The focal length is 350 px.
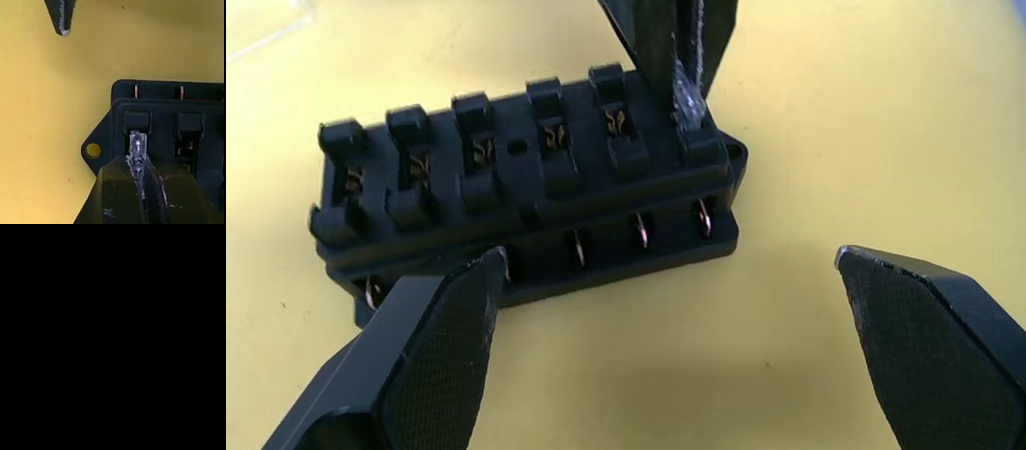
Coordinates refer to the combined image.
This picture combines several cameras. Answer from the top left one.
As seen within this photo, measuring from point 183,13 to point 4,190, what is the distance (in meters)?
0.090

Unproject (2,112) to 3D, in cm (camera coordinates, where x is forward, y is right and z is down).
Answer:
(12.8, -3.9, 0.0)

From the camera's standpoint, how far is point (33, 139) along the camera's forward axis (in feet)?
0.416

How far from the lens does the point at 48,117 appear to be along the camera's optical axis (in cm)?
12.7

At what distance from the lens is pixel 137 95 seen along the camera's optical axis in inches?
4.76

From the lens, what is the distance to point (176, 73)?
0.425ft

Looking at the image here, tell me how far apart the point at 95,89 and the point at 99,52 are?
0.013 metres

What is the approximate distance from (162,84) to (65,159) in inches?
1.69

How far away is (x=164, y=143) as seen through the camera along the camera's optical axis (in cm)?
10.5

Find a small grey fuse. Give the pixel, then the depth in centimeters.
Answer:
(136, 144), 10.2 centimeters

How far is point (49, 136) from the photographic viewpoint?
0.416ft

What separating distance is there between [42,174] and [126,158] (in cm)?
3.9

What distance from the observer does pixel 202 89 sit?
0.398 feet

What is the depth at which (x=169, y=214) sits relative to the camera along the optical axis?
6.6cm

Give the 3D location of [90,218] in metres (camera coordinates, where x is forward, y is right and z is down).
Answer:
(0.070, -0.004, 0.021)
